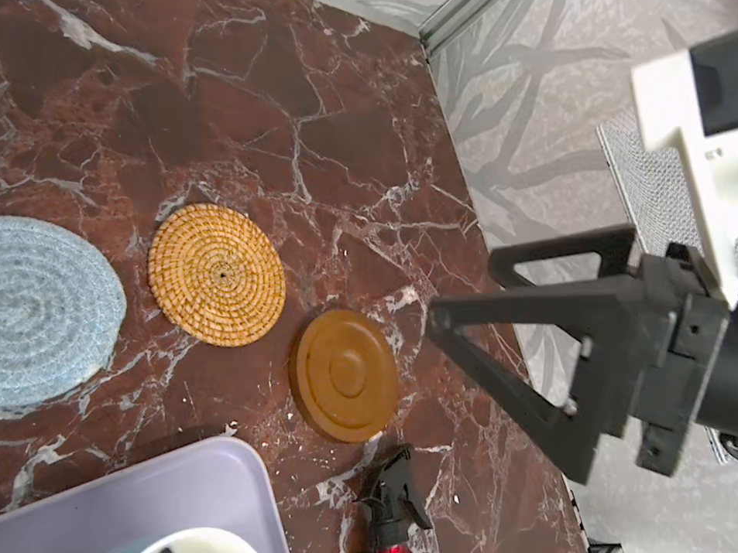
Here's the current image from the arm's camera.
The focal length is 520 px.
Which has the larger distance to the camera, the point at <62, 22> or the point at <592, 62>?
the point at <592, 62>
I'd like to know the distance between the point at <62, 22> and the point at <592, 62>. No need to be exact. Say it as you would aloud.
five hundred fifty-three millimetres
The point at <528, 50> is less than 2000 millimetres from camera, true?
yes
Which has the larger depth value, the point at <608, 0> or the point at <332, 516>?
the point at <608, 0>
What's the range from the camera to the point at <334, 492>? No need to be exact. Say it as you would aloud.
four hundred twenty-three millimetres
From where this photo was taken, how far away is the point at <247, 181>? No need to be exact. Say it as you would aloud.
four hundred sixty-six millimetres
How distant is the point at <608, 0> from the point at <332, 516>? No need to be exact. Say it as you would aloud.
six hundred nineteen millimetres
